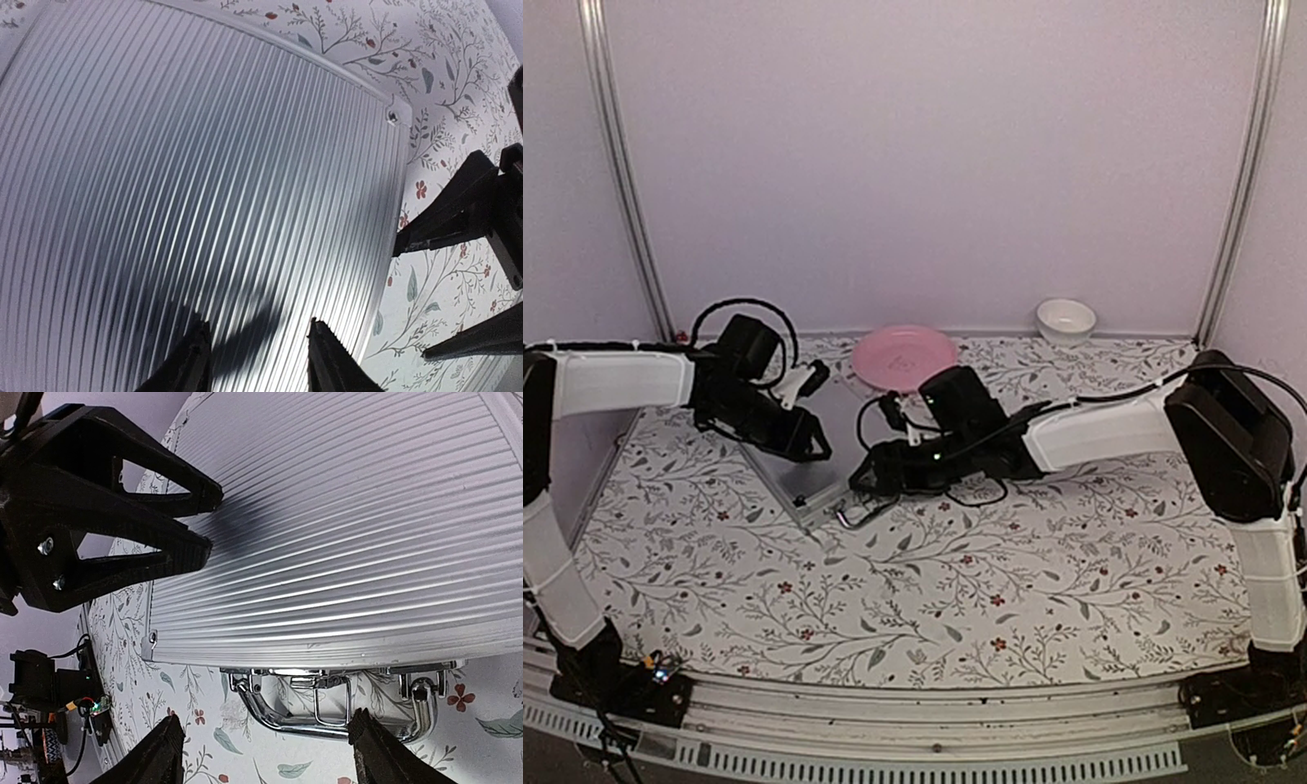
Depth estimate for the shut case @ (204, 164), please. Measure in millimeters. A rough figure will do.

99 millimeters, roughly.

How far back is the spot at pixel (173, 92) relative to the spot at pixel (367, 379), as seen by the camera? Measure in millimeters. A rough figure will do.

About 43 millimeters further away.

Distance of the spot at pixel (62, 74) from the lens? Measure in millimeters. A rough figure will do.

Estimated at 86 millimeters.

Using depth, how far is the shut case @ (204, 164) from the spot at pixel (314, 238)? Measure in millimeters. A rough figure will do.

The distance is about 52 millimeters.

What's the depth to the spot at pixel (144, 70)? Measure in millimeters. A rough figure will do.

Approximately 96 millimeters.

